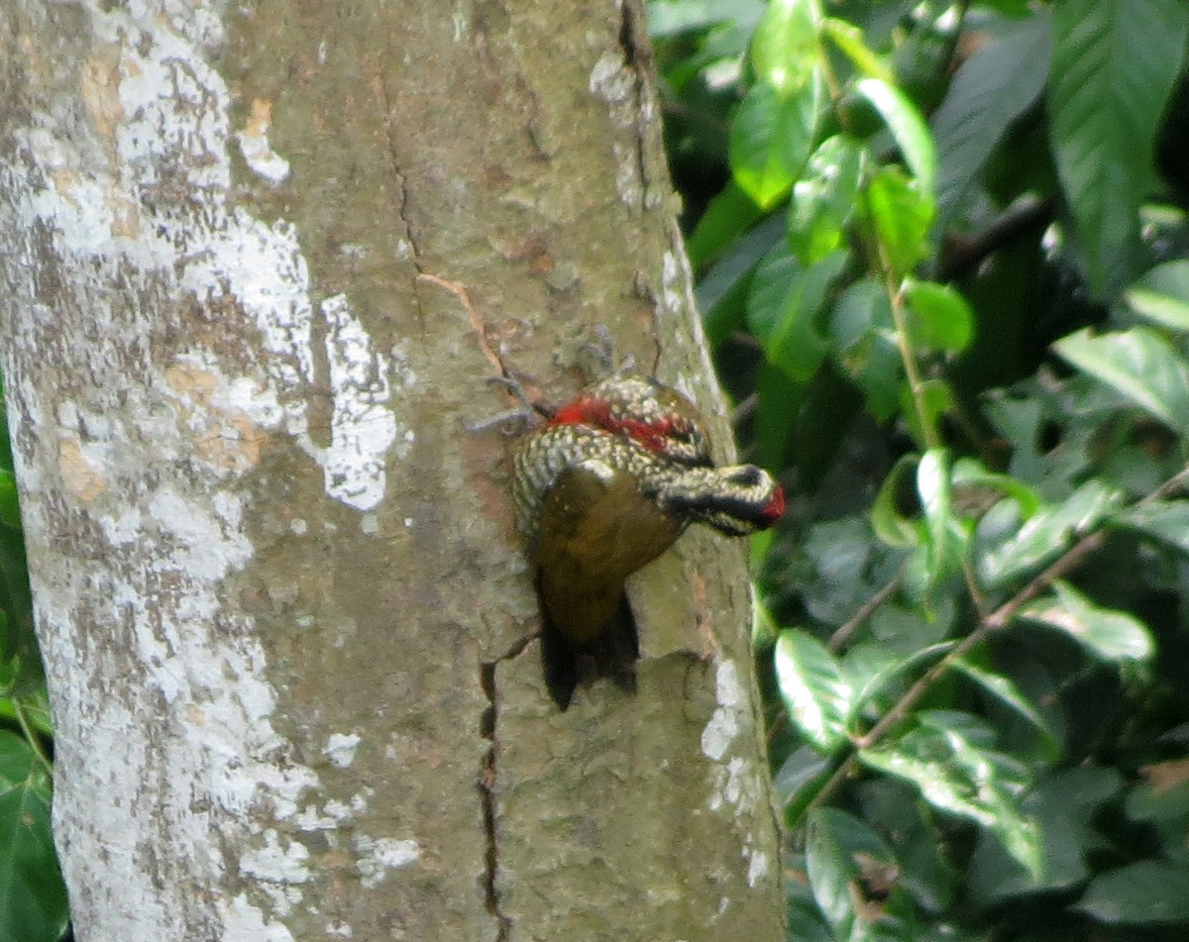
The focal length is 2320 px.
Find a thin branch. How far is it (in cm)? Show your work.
Position in the image: (866, 611)
Opposite edges: (830, 650), (908, 564)
Apparent span = √((908 − 830)² + (650 − 564)²) = 116 px
True span ≈ 7.9 cm
Distance from the camera = focal length × true span ÷ apparent span = 2320 × 7.9 ÷ 116 = 158.0 cm
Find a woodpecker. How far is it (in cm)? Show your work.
Position in the image: (618, 514)
Opposite edges: (547, 685), (676, 390)
Apparent span = √((676 − 547)² + (685 − 390)²) = 322 px
True span ≈ 17.4 cm
Distance from the camera = focal length × true span ÷ apparent span = 2320 × 17.4 ÷ 322 = 125.4 cm
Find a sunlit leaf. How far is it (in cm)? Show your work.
Position in the image: (962, 781)
Opposite edges: (903, 735), (1040, 847)
Apparent span = √((1040 − 903)² + (847 − 735)²) = 177 px
True span ≈ 11.1 cm
Distance from the camera = focal length × true span ÷ apparent span = 2320 × 11.1 ÷ 177 = 145.5 cm
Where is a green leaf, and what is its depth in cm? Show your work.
Position in the image: (987, 104)
Opposite edges: (937, 206), (1041, 11)
Apparent span = √((1041 − 937)² + (206 − 11)²) = 221 px
True span ≈ 15.7 cm
Distance from the camera = focal length × true span ÷ apparent span = 2320 × 15.7 ÷ 221 = 164.8 cm
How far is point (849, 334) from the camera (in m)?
1.506
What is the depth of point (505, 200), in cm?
124.0
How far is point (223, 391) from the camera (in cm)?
120.8
